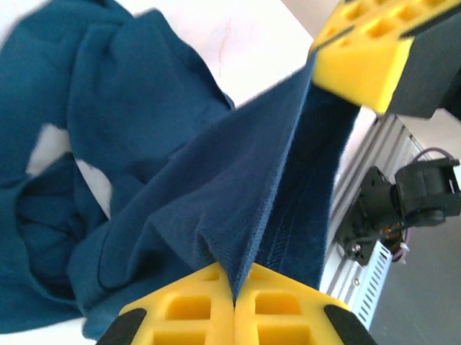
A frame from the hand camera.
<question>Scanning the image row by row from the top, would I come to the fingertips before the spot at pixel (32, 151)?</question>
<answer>No.</answer>
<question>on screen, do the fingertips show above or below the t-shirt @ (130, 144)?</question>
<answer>The fingertips appear below the t-shirt @ (130, 144) in the photo.</answer>
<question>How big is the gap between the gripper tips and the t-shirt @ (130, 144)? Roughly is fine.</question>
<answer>The straight-line distance between the gripper tips and the t-shirt @ (130, 144) is 243 mm.</answer>
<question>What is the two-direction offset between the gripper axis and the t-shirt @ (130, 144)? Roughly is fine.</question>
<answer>To center the t-shirt @ (130, 144) on the tool axis, the gripper moves 110 mm to the left and 31 mm down.</answer>
